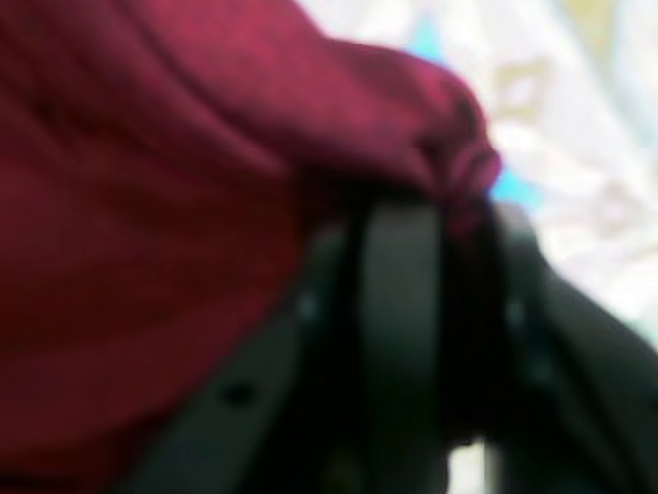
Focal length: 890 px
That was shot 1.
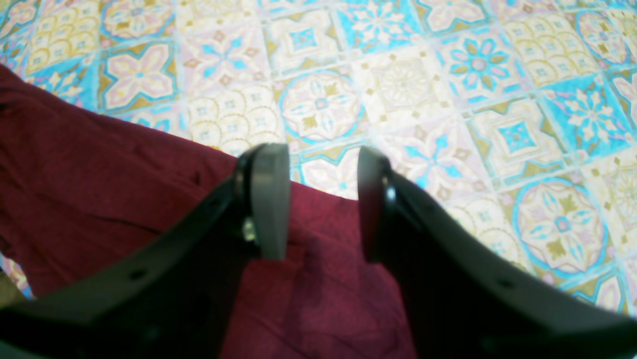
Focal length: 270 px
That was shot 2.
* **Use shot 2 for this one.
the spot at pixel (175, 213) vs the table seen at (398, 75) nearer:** the spot at pixel (175, 213)
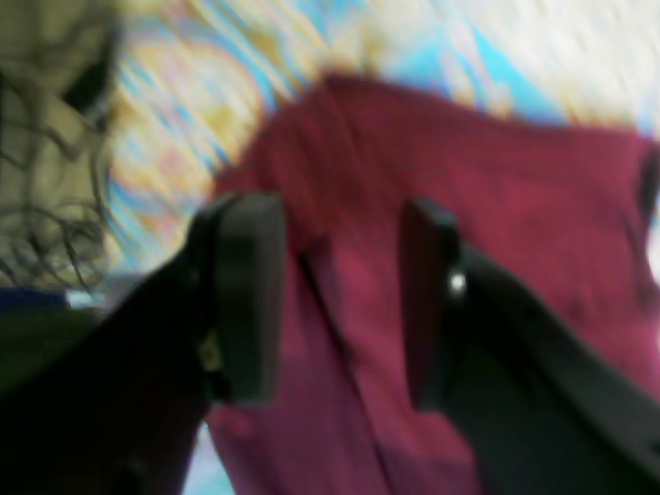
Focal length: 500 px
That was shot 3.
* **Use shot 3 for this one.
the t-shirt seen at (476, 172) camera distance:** 21.9 centimetres
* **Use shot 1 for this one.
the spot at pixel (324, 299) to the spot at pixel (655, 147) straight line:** 12.2 centimetres
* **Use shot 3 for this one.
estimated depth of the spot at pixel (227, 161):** 21.7 centimetres
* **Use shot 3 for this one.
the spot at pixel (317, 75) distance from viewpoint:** 22.2 centimetres
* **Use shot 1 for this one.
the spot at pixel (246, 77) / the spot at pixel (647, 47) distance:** 9.9 centimetres
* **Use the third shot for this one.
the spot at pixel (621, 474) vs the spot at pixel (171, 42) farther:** the spot at pixel (171, 42)
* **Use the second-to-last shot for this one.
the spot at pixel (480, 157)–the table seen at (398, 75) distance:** 11.8 centimetres
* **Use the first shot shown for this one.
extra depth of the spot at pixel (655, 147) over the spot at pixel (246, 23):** 5.6 centimetres
